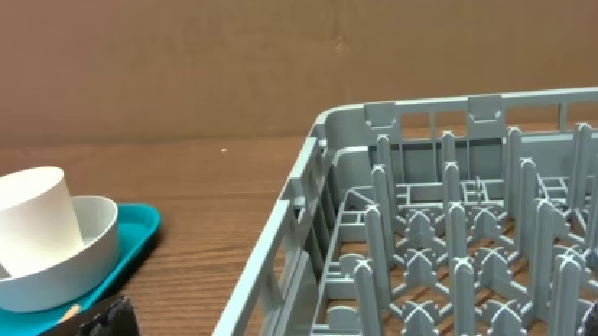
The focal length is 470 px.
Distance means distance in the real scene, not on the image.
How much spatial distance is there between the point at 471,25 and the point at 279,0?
238 millimetres

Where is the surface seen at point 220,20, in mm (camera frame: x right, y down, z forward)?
(-100, -192, 619)

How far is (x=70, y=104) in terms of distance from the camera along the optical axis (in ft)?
2.490

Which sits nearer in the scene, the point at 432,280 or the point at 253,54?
the point at 432,280

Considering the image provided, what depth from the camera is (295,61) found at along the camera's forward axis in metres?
0.617

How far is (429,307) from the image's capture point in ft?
1.050

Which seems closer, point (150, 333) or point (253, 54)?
point (150, 333)

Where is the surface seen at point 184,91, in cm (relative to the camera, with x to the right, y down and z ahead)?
(-16.0, -10.9, 68.7)

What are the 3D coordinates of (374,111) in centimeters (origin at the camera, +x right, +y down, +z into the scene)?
(7.1, -5.3, 43.2)

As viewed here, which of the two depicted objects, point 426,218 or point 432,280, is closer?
point 432,280

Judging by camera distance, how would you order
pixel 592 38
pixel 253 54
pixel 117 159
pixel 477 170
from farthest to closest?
pixel 117 159 > pixel 253 54 > pixel 592 38 > pixel 477 170

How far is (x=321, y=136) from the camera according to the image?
41.7cm

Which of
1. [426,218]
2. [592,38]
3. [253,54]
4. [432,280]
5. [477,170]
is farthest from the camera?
[253,54]

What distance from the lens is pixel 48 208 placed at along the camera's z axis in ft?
1.340

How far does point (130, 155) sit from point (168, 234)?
0.255 metres

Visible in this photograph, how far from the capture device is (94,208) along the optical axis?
47.3cm

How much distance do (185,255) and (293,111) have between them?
0.887 ft

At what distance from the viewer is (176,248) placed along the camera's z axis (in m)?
0.471

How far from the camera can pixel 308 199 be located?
0.347m

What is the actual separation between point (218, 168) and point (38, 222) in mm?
239

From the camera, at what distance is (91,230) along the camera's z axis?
47.1cm

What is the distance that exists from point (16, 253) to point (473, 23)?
0.509m

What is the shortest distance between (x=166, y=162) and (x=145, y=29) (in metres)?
0.182
